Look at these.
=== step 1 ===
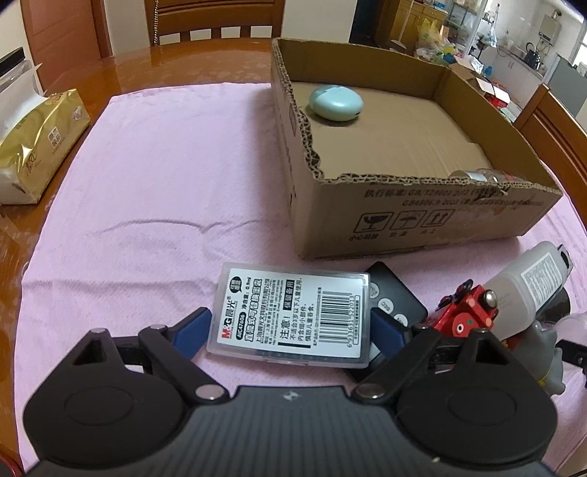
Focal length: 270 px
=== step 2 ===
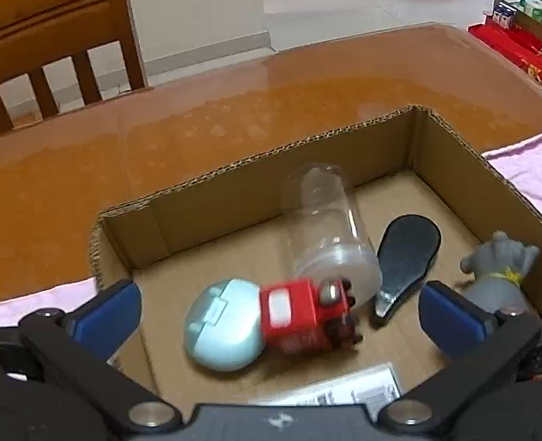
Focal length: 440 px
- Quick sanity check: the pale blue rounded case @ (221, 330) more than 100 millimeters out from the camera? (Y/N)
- Y
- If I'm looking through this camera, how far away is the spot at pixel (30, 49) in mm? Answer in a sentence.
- That's 586 millimeters.
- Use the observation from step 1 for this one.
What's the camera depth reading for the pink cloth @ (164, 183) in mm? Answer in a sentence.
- The depth is 205 millimeters.
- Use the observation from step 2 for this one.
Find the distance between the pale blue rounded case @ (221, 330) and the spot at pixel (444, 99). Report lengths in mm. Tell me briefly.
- Straight line: 350 millimeters.
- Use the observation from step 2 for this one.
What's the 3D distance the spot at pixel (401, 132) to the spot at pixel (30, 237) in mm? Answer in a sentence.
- I get 328 millimeters.
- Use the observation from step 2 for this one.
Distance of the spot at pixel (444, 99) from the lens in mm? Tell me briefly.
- 440 millimeters.
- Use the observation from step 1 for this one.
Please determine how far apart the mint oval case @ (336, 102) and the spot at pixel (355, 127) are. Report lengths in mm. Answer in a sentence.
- My estimate is 32 millimeters.
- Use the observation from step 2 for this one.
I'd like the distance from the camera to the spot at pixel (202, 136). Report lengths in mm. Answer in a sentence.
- It's roughly 425 millimeters from the lens.
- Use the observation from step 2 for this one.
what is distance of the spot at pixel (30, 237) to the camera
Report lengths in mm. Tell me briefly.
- Roughly 351 millimeters.
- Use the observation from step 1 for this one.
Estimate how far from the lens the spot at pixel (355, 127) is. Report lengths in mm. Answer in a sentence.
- Its depth is about 248 millimeters.
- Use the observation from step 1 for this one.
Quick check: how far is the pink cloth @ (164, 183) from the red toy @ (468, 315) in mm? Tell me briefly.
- Around 234 millimeters.
